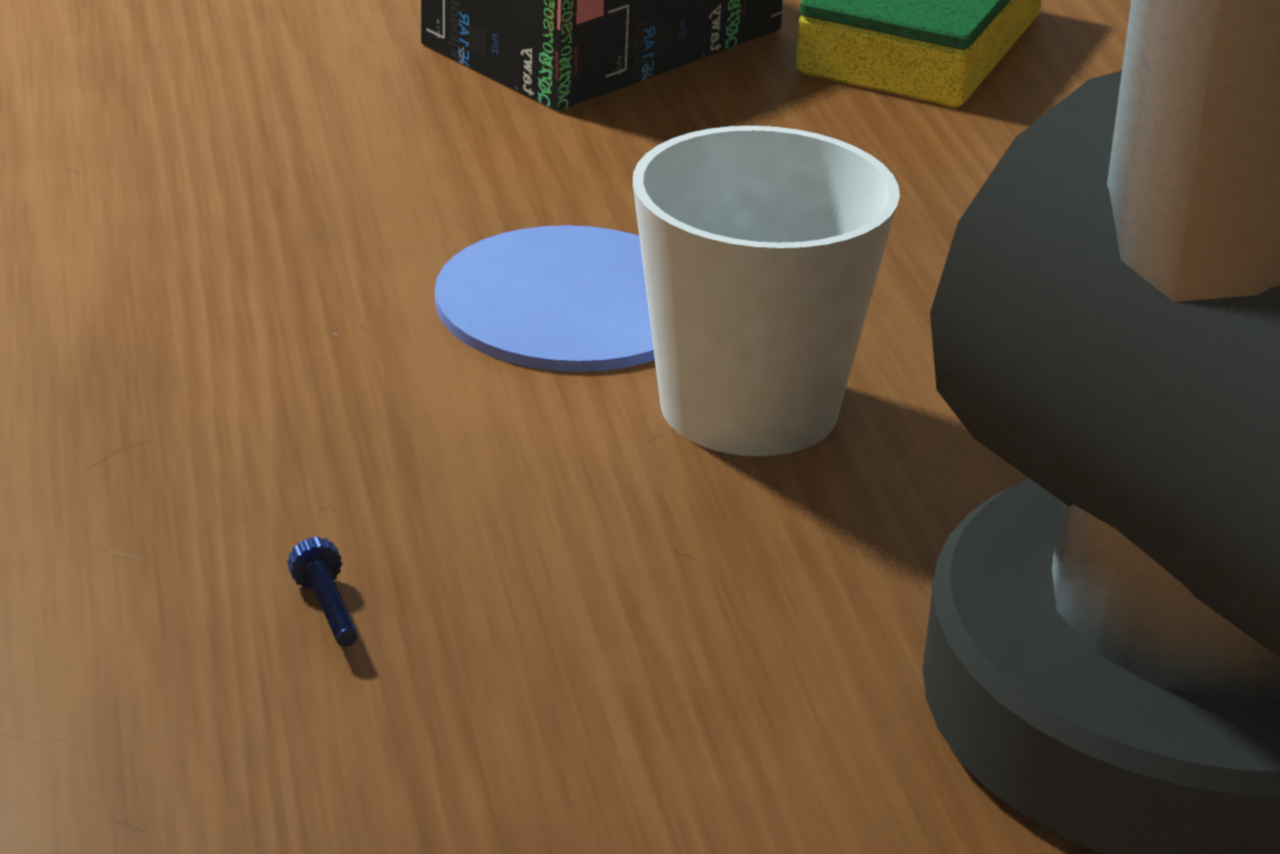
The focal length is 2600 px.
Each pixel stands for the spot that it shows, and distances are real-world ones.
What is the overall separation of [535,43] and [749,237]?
199 millimetres

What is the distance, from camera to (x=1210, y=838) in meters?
0.62

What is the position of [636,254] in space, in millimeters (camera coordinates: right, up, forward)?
(-1, 58, 875)

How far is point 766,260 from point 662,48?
0.29 metres

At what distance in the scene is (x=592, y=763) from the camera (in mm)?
655

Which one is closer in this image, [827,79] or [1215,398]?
[1215,398]

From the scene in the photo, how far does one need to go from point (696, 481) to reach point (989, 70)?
0.32 metres

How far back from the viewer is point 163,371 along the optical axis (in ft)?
2.65

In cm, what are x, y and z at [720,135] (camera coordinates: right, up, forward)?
(2.4, 8.8, 79.0)

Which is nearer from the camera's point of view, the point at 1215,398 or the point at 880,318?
the point at 1215,398

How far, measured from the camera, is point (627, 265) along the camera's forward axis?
868mm

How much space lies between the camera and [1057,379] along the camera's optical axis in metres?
0.61

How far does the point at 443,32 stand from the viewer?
1008 mm

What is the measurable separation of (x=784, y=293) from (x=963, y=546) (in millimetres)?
100

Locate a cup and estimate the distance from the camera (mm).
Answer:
(753, 303), 742 mm

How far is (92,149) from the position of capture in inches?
36.74

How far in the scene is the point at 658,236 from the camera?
0.75 metres

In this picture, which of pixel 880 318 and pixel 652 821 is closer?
pixel 652 821
